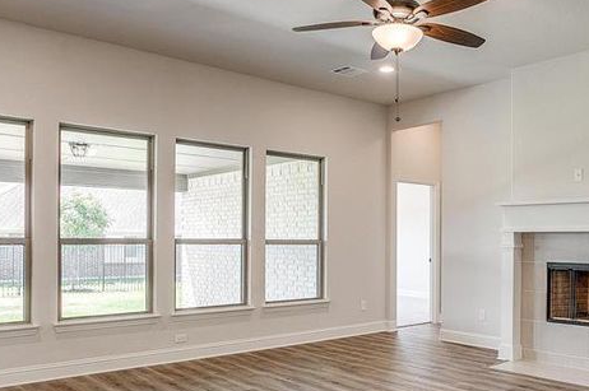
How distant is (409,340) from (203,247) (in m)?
2.73

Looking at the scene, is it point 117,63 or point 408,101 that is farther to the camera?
point 408,101

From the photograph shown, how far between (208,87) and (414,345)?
3710 mm

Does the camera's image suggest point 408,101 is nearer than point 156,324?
No

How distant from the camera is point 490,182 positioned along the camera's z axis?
630 centimetres

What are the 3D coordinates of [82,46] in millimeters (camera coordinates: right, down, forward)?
(-1887, -1335, 5552)

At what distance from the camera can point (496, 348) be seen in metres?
5.95

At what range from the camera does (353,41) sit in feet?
17.1

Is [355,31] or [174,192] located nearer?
[355,31]

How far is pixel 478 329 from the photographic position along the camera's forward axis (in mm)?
6253

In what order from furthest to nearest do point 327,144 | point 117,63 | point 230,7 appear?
point 327,144 > point 117,63 > point 230,7

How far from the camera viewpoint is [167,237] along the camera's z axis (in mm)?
5874

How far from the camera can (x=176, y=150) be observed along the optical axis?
607 cm

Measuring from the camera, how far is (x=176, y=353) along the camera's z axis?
5.79 meters

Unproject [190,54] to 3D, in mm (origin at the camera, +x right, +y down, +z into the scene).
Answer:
(-986, -1381, 5864)

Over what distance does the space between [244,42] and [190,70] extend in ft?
3.06

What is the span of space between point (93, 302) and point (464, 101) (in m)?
4.65

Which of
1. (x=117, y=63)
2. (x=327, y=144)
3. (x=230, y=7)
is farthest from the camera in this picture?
(x=327, y=144)

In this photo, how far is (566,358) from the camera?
5008 mm

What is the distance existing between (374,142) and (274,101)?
1.57 meters

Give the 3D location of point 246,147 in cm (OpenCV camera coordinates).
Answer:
(-50, -53, 648)

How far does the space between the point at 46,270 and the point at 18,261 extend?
227 mm

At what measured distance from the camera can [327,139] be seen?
7055 mm
